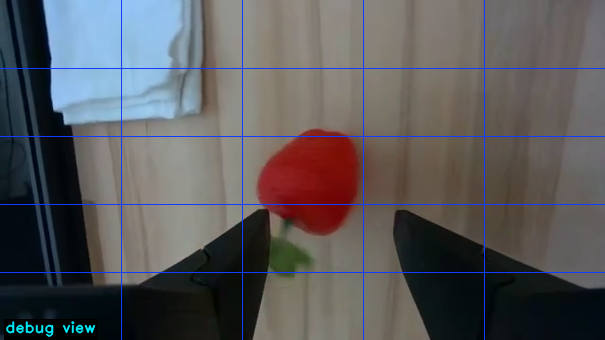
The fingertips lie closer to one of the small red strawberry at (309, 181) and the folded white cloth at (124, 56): the small red strawberry.
